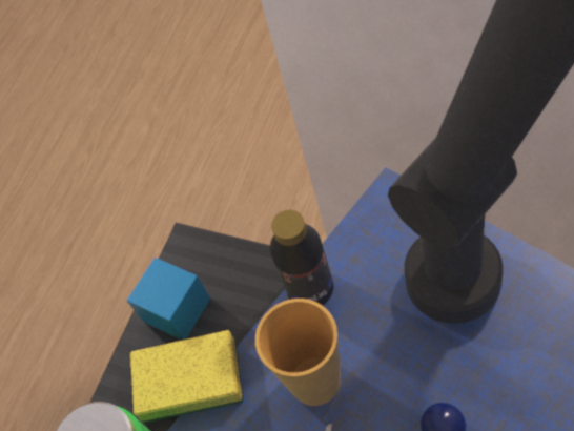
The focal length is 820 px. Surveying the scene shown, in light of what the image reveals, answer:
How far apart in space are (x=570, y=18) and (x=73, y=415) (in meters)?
0.473

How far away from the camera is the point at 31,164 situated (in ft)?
6.207

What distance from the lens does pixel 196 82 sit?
193.1cm

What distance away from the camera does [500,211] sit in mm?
1256

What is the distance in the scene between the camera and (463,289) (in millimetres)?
774

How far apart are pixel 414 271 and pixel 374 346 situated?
82mm

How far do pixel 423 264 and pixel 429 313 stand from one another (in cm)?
4.8

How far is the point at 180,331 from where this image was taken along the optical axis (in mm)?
822

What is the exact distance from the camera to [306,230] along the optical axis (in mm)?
740

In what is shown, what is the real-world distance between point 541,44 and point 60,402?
1352 mm

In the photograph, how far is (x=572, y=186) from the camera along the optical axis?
1137mm

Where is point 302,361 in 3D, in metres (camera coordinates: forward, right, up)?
(0.796, 0.015, -0.142)

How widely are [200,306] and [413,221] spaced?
0.890ft

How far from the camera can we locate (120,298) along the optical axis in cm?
166.5

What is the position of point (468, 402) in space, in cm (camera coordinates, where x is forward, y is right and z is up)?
(75.3, 16.7, -17.2)

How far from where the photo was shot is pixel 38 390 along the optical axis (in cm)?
159.0

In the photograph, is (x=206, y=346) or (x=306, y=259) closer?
(x=306, y=259)

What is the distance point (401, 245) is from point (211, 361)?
0.747 feet

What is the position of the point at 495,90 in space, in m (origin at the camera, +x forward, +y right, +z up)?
(0.482, 0.122, 0.073)
